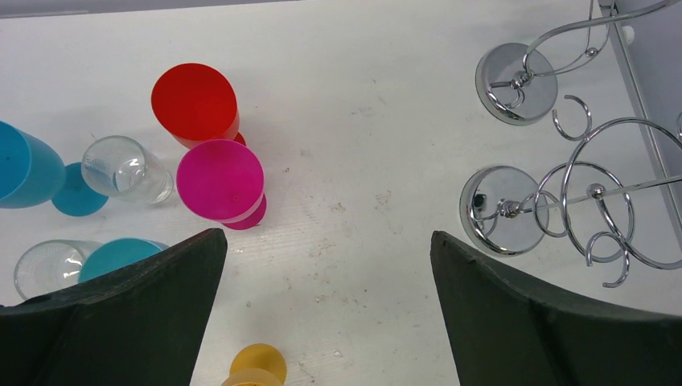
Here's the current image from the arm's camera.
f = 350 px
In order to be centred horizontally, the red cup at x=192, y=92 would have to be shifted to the right.
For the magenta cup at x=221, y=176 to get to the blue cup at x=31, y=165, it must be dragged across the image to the left.
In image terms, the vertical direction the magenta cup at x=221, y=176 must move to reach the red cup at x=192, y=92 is up.
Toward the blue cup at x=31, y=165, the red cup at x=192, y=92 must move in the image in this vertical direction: down.
